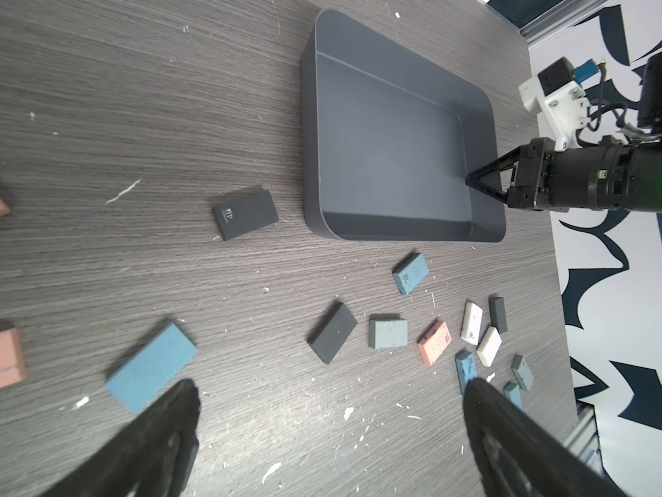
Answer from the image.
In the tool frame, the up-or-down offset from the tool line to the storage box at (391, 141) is 0.038 meters up.
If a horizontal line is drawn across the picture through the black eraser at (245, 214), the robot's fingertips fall below it.
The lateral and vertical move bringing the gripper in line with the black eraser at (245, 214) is 0.061 meters to the left and 0.008 meters up.
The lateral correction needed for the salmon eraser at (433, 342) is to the right.
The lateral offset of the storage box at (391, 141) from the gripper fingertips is 0.075 meters to the right.
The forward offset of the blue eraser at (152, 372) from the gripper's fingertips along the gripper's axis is 0.055 meters.
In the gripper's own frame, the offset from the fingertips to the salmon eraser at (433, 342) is 0.121 meters to the right, 0.150 meters down and 0.167 meters forward.
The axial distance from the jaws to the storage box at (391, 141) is 0.267 meters.
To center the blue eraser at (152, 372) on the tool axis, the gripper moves 0.107 meters to the left and 0.057 meters down.
